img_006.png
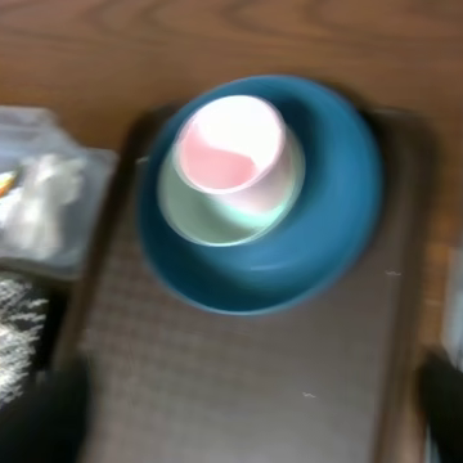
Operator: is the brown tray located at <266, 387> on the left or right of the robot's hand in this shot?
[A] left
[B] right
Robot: [B]
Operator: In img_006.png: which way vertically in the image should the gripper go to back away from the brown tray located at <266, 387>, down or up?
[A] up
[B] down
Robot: [A]
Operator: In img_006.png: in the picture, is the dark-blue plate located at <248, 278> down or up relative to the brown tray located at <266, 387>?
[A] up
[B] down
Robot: [A]
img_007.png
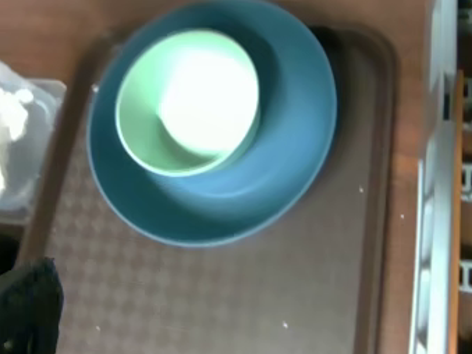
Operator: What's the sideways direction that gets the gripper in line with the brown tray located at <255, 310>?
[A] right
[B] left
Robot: [B]
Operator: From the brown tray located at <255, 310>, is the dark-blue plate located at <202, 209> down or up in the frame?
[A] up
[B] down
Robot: [A]
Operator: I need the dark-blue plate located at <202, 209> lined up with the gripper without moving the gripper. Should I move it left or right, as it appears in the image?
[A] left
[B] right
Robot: [B]
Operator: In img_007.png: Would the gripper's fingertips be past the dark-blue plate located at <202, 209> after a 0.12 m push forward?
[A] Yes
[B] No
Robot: [B]
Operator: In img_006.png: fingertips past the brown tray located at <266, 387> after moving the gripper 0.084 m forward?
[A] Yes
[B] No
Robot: [B]
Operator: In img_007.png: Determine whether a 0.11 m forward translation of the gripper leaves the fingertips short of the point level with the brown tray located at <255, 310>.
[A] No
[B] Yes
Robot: [B]
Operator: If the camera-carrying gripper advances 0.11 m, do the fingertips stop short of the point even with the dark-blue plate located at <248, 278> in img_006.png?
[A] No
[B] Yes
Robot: [B]
